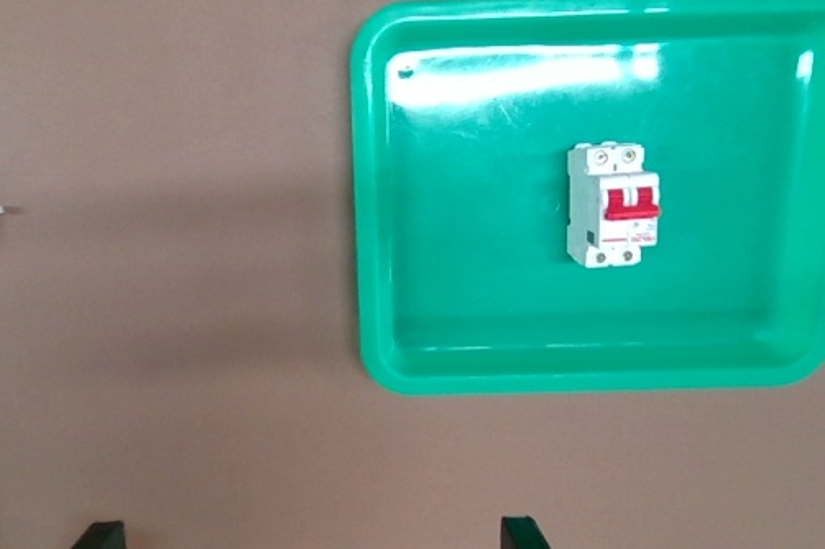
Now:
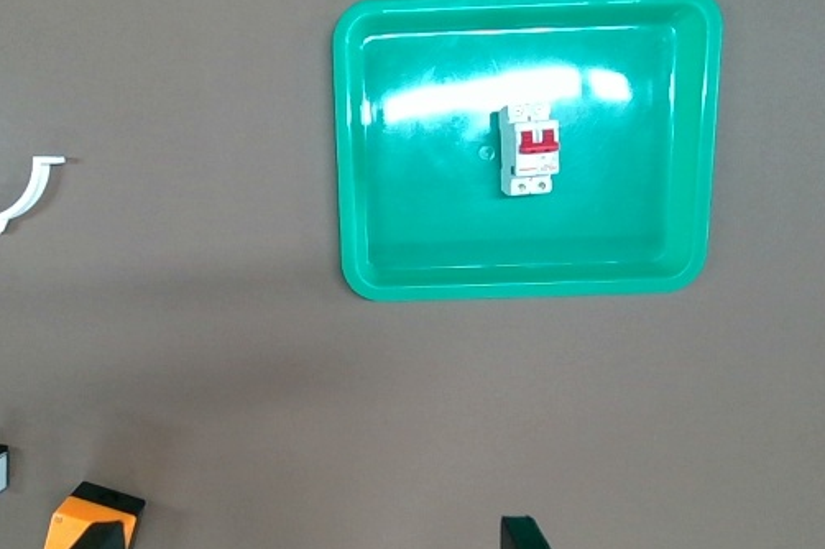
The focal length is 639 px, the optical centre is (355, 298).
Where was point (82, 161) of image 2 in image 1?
[24, 211]
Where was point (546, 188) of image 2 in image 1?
[633, 259]
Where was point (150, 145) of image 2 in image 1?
[111, 191]
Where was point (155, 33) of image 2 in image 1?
[113, 44]
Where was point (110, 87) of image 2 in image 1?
[57, 116]
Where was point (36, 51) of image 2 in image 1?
out of view
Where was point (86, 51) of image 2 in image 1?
[23, 68]
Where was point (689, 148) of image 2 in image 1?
[821, 203]
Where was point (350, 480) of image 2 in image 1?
out of view
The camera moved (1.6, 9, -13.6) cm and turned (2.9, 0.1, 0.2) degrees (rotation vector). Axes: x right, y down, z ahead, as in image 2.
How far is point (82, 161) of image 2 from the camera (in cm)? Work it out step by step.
Same point in image 1: (24, 211)
Lens distortion: small
Without the rotation = (24, 211) rotated by (-2.9, -0.1, -0.2) degrees = (24, 245)
Disparity in y = 245 - 161 = 84 px
Pixels from centre = 245 - 298 = -53 px
Depth = (focal length · move down - pixels from centre · move ahead) / disparity = (639 · 9 - (-53) · (-13.6)) / 84 = (5751 - 720.8) / 84 = 5030.2 / 84 = 59.9 cm
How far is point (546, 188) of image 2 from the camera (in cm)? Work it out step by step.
Same point in image 1: (633, 259)
Lens distortion: small
Without the rotation = (633, 259) rotated by (-2.9, -0.1, -0.2) degrees = (631, 290)
Disparity in y = 290 - 188 = 102 px
Pixels from centre = 290 - 298 = -8 px
Depth = (focal length · move down - pixels from centre · move ahead) / disparity = (639 · 9 - (-8) · (-13.6)) / 102 = (5751 - 108.8) / 102 = 5642.2 / 102 = 55.3 cm
